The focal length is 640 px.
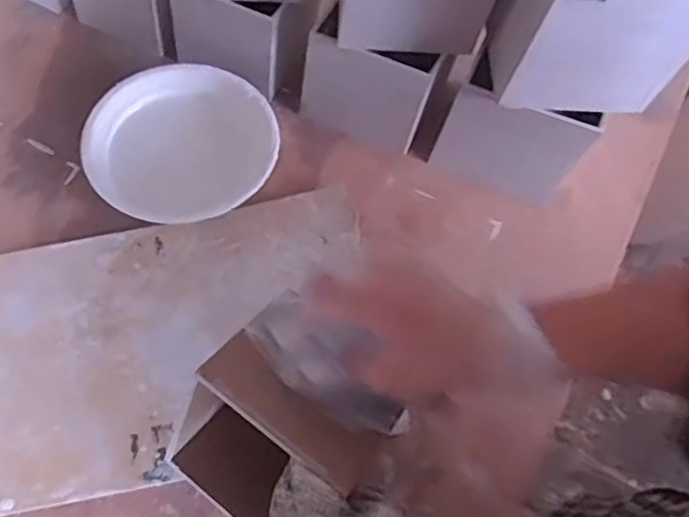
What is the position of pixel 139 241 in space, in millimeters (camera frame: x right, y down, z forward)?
(-191, -16, 568)

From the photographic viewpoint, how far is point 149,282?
554 millimetres

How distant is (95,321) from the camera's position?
1.718ft

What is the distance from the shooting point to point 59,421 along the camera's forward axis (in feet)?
1.571

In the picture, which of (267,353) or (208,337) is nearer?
(267,353)

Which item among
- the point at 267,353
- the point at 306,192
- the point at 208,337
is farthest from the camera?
the point at 306,192

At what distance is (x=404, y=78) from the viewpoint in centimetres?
57.5

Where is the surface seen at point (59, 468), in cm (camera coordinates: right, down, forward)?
(-22.3, 16.5, 46.4)

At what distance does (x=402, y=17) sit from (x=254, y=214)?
8.01 inches

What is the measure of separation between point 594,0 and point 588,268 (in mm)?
247

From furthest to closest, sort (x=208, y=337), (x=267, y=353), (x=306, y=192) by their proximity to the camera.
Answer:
(x=306, y=192), (x=208, y=337), (x=267, y=353)

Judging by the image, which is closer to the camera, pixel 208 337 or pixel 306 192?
pixel 208 337

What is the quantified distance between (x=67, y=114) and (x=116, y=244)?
0.170 meters

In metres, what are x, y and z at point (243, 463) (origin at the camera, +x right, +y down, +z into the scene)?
(-0.075, 0.148, 0.455)

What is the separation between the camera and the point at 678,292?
0.372 m

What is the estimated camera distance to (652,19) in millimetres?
481

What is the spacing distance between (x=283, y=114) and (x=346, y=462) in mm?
390

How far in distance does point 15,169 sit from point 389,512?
47.6 cm

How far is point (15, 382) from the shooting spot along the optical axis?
1.577 feet

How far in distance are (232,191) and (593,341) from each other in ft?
1.019

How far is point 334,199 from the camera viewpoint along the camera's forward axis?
612mm

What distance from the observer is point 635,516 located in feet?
1.836
